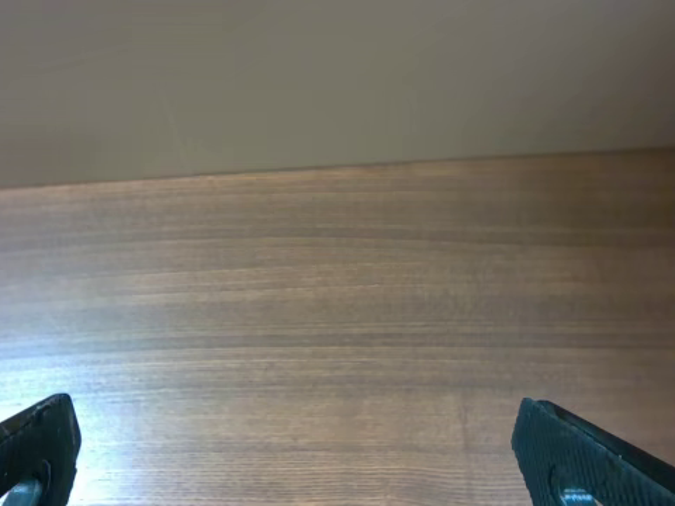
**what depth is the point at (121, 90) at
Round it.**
Somewhere near 45 cm.

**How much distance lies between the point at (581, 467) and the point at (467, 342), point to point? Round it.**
Somewhere around 41 cm.

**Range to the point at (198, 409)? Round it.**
I'd estimate 43 cm.

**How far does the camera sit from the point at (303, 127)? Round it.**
Close to 52 cm.

